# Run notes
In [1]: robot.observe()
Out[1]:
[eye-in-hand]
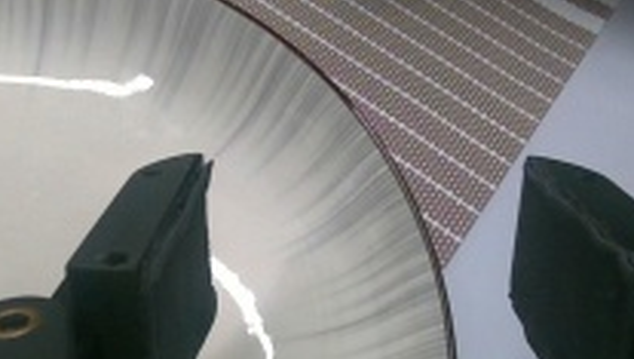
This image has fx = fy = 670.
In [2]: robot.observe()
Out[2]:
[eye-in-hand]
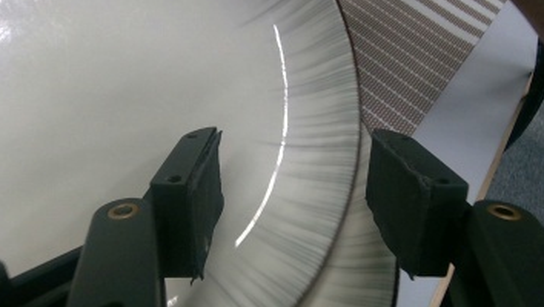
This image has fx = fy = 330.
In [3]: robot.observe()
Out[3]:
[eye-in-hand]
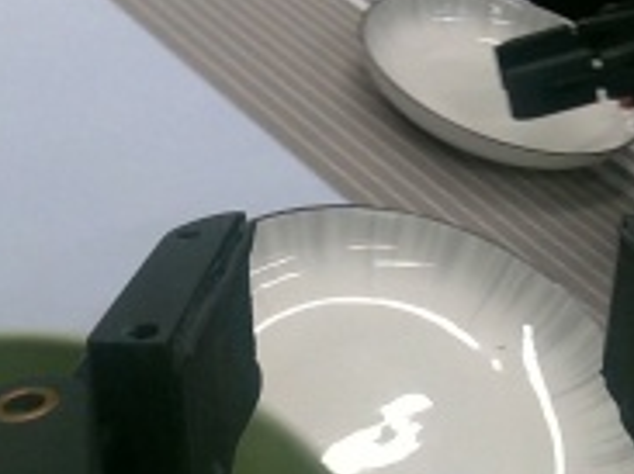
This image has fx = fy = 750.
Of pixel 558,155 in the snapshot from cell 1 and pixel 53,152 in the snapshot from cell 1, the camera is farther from pixel 558,155 in the snapshot from cell 1.
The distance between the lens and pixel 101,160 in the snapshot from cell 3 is 14.3 in.
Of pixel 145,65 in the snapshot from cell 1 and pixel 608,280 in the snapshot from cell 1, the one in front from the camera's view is pixel 608,280 in the snapshot from cell 1.
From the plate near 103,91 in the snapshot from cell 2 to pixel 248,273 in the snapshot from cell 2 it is 4.1 in.
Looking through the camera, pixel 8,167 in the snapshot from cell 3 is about 13.7 in away.
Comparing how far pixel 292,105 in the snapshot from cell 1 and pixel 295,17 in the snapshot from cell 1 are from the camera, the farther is pixel 295,17 in the snapshot from cell 1.
